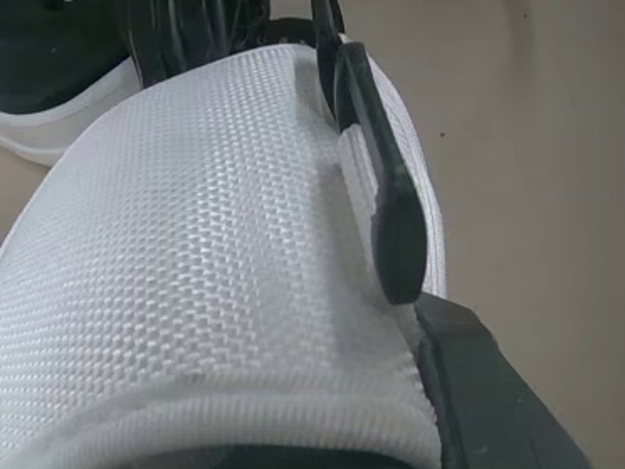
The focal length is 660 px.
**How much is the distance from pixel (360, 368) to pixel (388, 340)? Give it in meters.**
0.006 m

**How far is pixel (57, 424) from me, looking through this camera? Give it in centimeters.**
6.3 cm

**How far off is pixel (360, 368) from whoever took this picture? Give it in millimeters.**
63 mm

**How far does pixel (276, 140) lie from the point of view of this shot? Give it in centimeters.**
9.5 cm

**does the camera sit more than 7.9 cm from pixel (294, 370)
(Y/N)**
N

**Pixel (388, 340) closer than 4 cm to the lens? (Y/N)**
N

